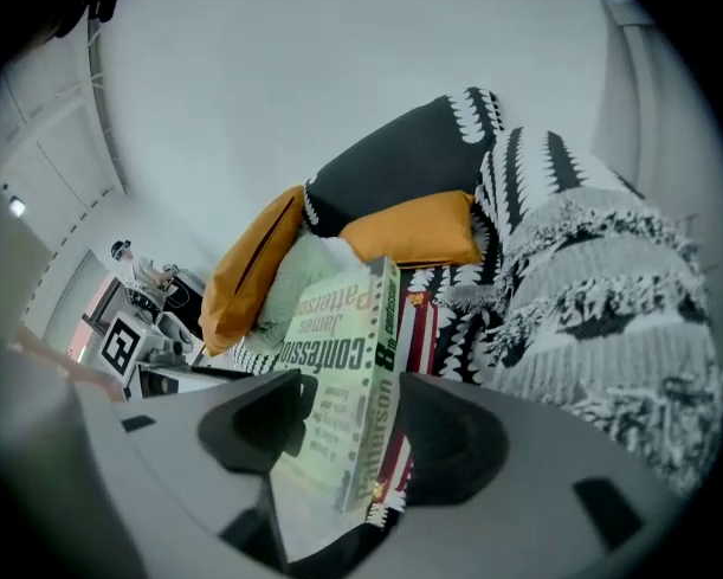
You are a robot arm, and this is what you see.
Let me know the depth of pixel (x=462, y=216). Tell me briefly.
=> Estimated at 31.1 centimetres.
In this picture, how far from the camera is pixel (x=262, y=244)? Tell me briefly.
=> 36.9 centimetres.
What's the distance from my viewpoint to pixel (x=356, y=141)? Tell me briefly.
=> Close to 42.5 centimetres.
